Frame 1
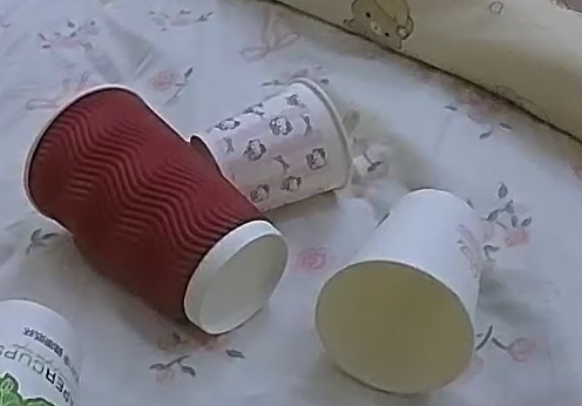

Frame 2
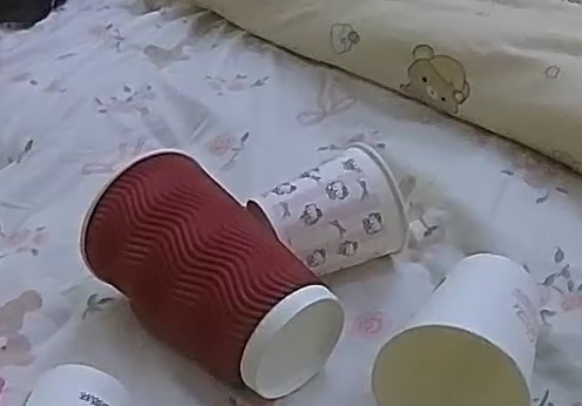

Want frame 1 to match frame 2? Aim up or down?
Up.

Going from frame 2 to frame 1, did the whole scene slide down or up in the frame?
Up.

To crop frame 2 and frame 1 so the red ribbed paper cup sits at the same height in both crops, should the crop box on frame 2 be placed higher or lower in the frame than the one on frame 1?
Lower.

